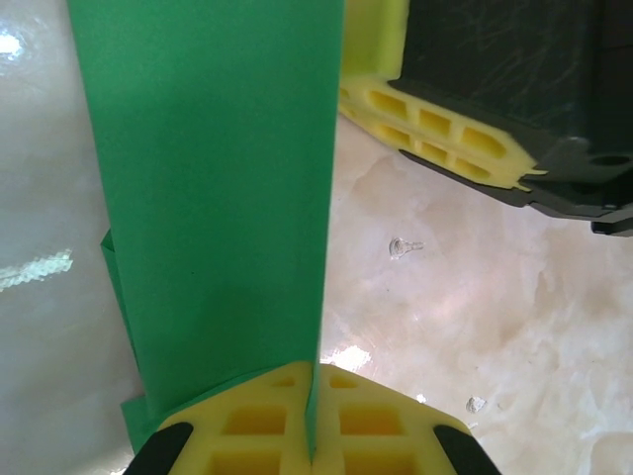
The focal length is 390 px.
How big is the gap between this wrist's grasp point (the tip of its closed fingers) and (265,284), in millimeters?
28

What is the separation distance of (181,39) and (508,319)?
15.0cm

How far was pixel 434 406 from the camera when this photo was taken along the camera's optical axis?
0.14 metres

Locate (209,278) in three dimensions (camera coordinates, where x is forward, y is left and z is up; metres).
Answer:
(0.101, 0.026, -0.010)

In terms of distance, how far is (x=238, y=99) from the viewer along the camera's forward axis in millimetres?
94

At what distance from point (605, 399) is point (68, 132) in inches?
9.59

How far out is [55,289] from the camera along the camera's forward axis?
92mm

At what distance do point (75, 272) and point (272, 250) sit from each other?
48 mm

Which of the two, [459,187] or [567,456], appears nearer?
[459,187]

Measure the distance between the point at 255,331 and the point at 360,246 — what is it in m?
0.04

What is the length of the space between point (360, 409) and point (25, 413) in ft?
0.26

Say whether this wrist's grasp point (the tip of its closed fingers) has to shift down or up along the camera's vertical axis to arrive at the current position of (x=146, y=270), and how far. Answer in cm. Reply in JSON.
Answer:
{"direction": "up", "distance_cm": 2.7}

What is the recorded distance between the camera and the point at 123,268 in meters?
0.10

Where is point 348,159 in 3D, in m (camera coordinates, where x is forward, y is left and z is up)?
(0.123, -0.012, 0.025)

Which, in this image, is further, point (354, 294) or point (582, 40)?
point (354, 294)

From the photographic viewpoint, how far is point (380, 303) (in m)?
0.13

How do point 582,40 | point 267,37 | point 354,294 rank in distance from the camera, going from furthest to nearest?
point 354,294 → point 267,37 → point 582,40

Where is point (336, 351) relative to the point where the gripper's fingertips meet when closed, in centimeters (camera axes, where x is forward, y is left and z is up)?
(3.0, -0.8, -0.1)

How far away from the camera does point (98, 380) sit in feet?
0.32

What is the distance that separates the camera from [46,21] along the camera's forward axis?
89mm

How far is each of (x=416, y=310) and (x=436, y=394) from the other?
0.110 ft

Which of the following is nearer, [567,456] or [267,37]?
[267,37]

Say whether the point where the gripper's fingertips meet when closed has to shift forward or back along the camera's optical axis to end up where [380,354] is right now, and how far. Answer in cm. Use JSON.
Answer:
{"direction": "forward", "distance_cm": 3.7}

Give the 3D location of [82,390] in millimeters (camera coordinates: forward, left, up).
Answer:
(95, 56, -37)

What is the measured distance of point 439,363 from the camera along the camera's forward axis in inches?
5.58

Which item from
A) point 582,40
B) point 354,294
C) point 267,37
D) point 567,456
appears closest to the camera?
point 582,40

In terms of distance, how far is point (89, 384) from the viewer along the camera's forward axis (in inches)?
3.77
